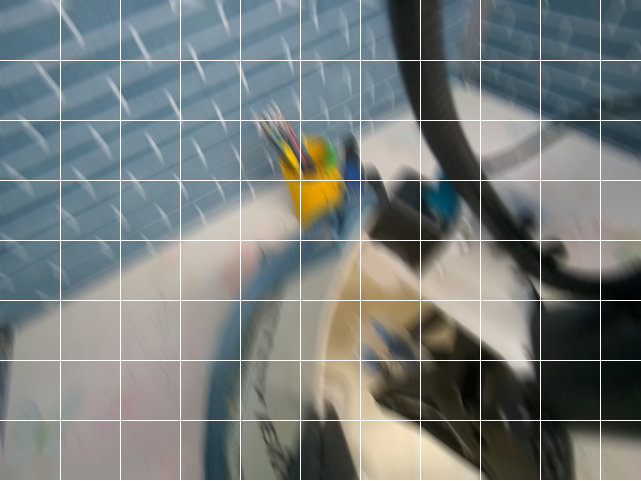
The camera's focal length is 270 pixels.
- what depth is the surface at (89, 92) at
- Looks like 15.7 inches.
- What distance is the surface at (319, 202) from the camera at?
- 18.6 inches, roughly.
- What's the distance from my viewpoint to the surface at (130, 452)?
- The camera is 13.5 inches from the surface at (130, 452).
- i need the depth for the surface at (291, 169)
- Its depth is about 18.5 inches.
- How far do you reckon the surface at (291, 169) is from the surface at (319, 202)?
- About 2.8 inches apart.
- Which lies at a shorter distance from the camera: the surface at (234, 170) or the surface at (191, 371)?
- The surface at (191, 371) is closer to the camera.
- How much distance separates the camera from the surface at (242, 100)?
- It's roughly 20.0 inches from the lens.
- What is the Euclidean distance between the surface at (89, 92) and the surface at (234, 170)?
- It's about 9.4 inches.
